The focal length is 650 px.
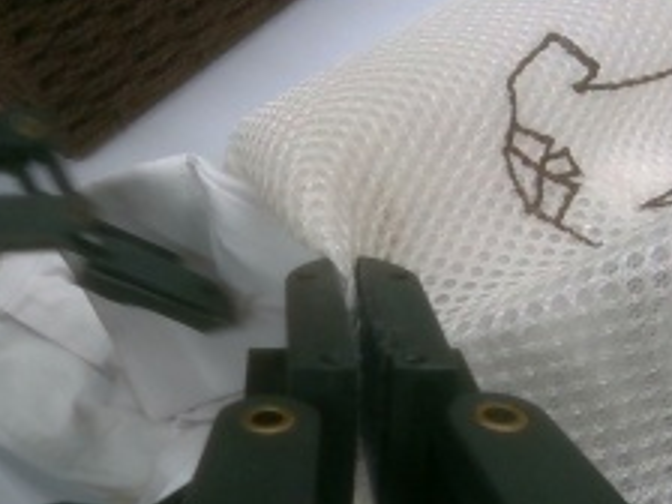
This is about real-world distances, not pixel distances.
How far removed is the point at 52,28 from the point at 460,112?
18.2cm

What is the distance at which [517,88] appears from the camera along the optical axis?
190mm

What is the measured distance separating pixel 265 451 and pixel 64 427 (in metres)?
0.19

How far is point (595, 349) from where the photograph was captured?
0.391ft

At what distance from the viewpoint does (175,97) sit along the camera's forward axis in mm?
331

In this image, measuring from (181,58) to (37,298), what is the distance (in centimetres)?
14.0

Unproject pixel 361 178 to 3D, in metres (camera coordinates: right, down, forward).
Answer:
(0.006, -0.017, 0.154)

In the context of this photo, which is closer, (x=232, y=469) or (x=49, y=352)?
(x=232, y=469)

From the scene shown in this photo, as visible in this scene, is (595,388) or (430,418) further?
(595,388)

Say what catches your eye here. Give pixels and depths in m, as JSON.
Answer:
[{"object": "shirt", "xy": [43, 358], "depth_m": 0.246}, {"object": "dark line drawing", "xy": [580, 118], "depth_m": 0.199}]

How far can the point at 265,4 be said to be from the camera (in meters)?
0.35

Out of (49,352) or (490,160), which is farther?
(49,352)

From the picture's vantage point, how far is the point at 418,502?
77 mm

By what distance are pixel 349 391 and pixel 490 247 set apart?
10.0cm

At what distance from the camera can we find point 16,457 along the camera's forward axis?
8.91 inches

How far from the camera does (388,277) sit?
0.10 meters

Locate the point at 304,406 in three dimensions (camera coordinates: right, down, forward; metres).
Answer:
(-0.004, 0.017, 0.071)

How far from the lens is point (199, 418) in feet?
0.69
